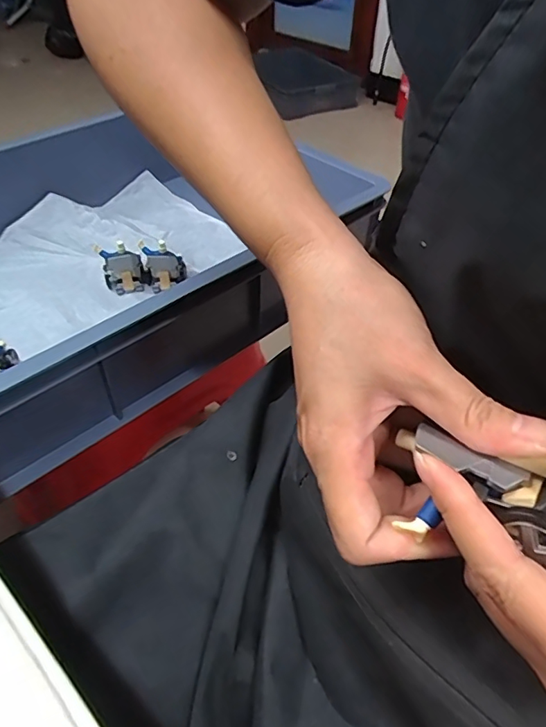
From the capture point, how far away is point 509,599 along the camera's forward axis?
14.3cm

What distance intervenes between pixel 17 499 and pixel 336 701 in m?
0.31

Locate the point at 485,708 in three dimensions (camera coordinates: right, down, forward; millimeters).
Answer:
(77, 125, 185)

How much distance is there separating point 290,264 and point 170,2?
13.9 centimetres

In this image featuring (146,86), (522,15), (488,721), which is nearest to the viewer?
(522,15)

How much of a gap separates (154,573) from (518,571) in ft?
0.59

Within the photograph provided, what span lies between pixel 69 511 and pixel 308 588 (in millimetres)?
144

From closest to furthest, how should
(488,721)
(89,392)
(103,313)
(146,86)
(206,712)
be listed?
(488,721) → (146,86) → (206,712) → (89,392) → (103,313)

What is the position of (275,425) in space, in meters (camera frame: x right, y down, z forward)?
(0.001, 0.036, 0.297)

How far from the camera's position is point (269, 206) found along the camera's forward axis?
0.643ft

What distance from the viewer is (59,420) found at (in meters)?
0.46

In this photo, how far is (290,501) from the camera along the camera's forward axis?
0.26 metres

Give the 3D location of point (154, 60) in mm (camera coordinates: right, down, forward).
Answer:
(-51, -131, 221)

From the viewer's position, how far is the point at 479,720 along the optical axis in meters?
0.18

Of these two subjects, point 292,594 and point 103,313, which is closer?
point 292,594

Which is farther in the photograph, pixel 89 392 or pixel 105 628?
pixel 89 392

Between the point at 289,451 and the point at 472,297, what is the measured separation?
5.72 inches

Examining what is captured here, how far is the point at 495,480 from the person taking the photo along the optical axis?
162mm

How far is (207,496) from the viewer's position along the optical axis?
0.908ft

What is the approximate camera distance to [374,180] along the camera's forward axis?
23.65 inches

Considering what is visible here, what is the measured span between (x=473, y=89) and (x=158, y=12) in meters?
0.16

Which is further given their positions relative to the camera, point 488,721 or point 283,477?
point 283,477

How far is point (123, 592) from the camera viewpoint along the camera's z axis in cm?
25.1
